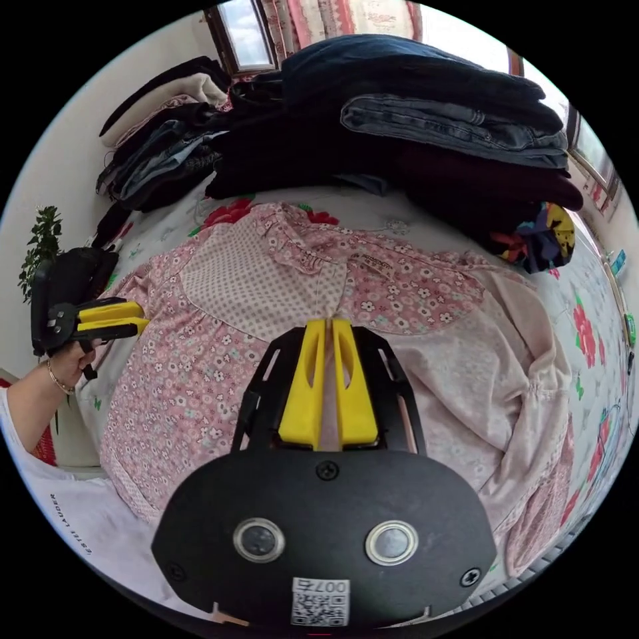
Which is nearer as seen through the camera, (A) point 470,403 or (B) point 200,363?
(A) point 470,403

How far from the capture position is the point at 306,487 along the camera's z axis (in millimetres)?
40

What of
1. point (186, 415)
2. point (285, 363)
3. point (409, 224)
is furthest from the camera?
point (409, 224)

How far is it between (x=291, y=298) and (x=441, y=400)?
0.160 m

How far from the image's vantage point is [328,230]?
19.9 cm

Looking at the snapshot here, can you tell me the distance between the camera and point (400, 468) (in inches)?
1.66

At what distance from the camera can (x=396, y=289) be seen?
6.73 inches

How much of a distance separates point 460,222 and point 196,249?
38.8 cm

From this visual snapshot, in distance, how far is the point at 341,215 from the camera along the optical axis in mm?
236

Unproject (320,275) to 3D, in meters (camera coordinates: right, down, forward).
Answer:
(0.000, -0.050, 0.182)

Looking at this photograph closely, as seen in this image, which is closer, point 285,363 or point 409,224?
point 285,363

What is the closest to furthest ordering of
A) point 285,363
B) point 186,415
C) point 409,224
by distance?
point 285,363
point 186,415
point 409,224

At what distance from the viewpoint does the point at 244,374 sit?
0.514 feet

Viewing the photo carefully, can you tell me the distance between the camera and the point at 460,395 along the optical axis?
0.121m

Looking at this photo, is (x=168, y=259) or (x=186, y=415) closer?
(x=186, y=415)

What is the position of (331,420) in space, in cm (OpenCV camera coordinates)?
(0.9, 7.5, 13.8)

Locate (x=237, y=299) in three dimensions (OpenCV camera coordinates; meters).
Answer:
(-0.087, -0.028, 0.184)

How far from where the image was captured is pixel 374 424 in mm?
61

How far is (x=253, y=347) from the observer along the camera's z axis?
0.165 m

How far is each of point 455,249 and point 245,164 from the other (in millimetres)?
368

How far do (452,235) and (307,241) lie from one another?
0.201m

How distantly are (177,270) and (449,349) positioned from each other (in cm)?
33.5

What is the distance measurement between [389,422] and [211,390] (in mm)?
161
